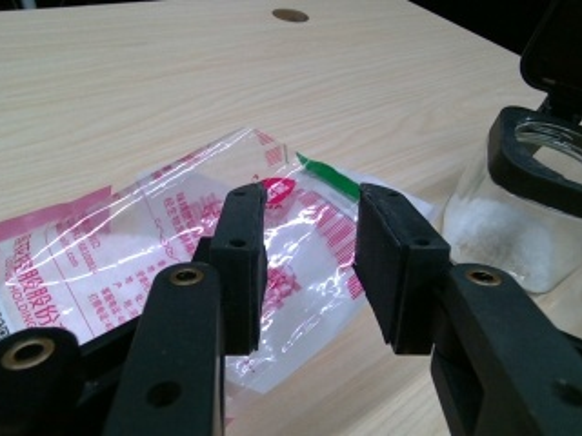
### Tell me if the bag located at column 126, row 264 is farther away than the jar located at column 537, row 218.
no

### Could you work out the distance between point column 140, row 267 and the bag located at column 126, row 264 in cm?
In the real scene, point column 140, row 267 and the bag located at column 126, row 264 are separated by 0.6 cm, point to point.

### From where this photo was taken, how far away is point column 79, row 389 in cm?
Measured from the camera, point column 79, row 389 is 6.0 cm away.

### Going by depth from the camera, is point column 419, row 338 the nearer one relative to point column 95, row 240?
yes

